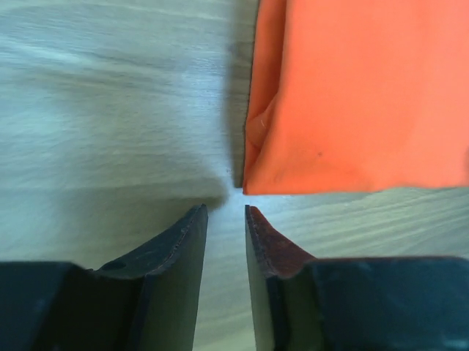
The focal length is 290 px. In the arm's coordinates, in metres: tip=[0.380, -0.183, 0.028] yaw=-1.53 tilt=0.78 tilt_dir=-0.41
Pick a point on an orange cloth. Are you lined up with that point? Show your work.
Orange cloth: at (359, 104)
Where the gripper would land if lowered vertically: (216, 204)
Gap right in the image ≈ 0.074 m
Gap up in the image ≈ 0.054 m
Image right, in the arm's axes = (cos(yaw), sin(yaw)) = (cos(-1.53), sin(-1.53)) = (0.041, -0.999)
Image up, in the arm's axes = (-sin(yaw), cos(yaw)) = (0.999, 0.041)
Move = gap right × image right + gap up × image up = 0.074 × (0.041, -0.999) + 0.054 × (0.999, 0.041) = (0.057, -0.072) m
Goal = tip + move = (0.380, -0.183) + (0.057, -0.072) = (0.437, -0.255) m
Distance to move = √(0.057² + (-0.072)²) = 0.092 m
Lined up (within 0.02 m)? 0.092 ≥ 0.02, so no
